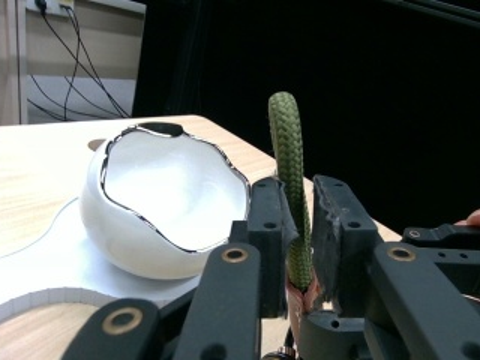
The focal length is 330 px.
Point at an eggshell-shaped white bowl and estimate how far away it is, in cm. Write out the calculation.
Pixel: (164, 198)
Opposite edges: (108, 259), (206, 141)
Size in pixels = √((206 - 108)² + (259 - 141)²) = 153 px
Actual size ≈ 13.2 cm
Distance = focal length × actual size / size in pixels = 330 × 13.2 / 153 = 28.5 cm
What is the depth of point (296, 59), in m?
1.119
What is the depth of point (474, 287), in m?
0.152
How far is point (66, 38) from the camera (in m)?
1.420
